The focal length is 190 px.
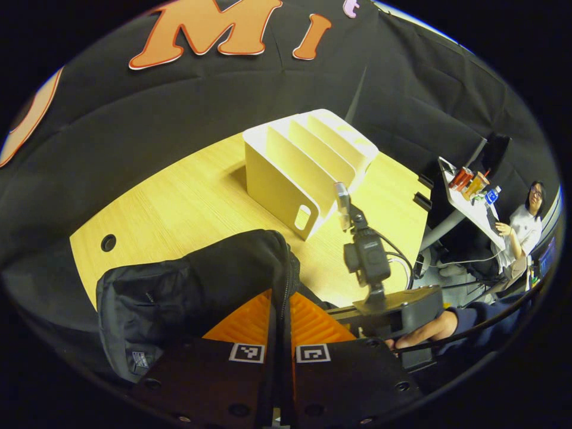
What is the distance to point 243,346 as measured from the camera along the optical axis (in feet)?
0.210

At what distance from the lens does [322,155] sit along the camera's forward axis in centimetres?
45.7

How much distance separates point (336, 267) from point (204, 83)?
640 mm

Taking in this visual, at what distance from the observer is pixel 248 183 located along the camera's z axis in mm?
454

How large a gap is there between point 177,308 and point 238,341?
25.6 centimetres

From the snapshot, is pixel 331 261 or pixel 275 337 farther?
pixel 331 261

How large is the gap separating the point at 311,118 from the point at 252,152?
28.2 cm

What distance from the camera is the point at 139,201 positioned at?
416mm

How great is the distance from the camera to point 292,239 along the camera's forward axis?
1.394ft

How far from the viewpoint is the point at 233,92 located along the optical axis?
0.481 m

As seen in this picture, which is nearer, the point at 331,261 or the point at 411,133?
the point at 331,261

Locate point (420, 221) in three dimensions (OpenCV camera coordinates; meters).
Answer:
(0.453, 0.025, 0.526)

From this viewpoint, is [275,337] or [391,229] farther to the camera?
[391,229]

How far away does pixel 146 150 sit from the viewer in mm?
398

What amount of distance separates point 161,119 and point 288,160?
368 millimetres

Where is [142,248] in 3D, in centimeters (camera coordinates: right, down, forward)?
(-33.0, 8.9, 34.4)

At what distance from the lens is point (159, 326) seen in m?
0.212
